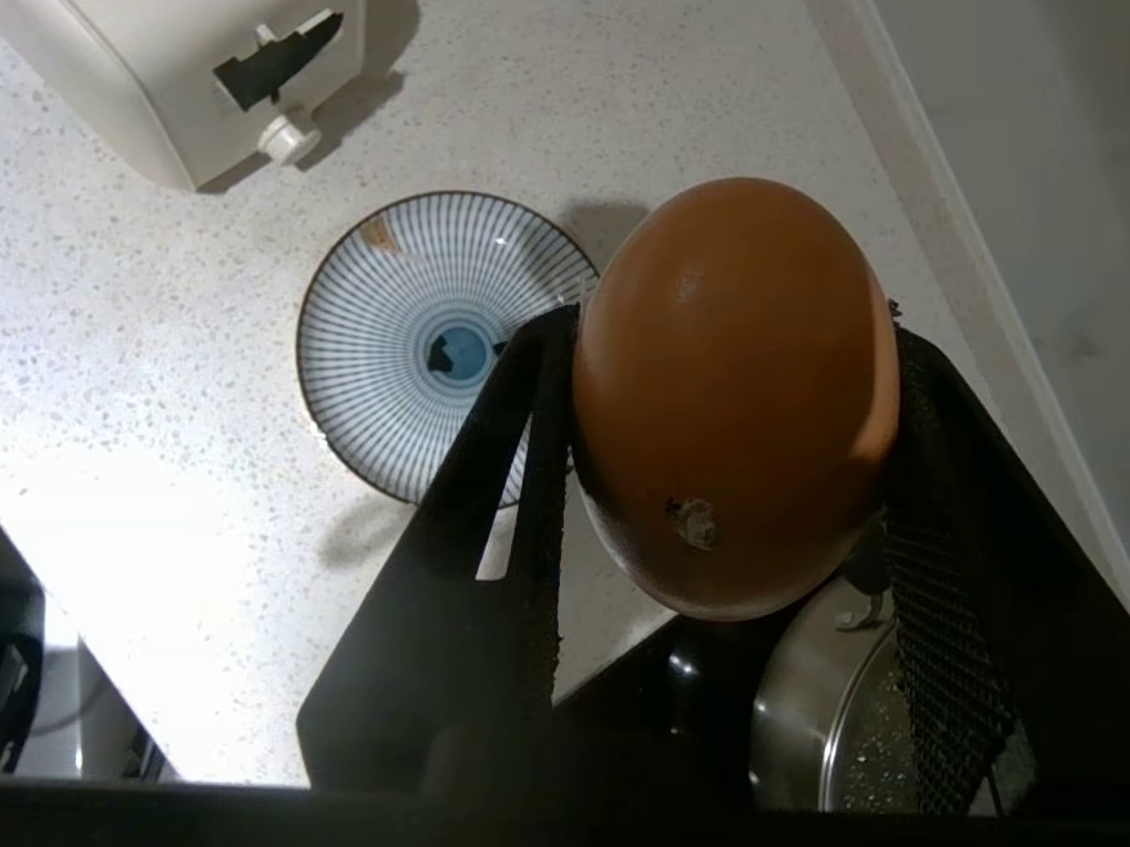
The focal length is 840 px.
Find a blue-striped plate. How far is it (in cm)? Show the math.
Location: (456, 263)
Endpoints: (324, 437), (514, 203)
Size in the image = sqrt((514 - 324)**2 + (437 - 203)**2) = 301 px
Real size ~ 16.1 cm
Depth = focal length * real size / size in the image = 840 * 16.1 / 301 = 44.9 cm
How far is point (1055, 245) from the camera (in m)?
0.545
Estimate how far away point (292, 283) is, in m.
0.439
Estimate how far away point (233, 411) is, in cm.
42.8
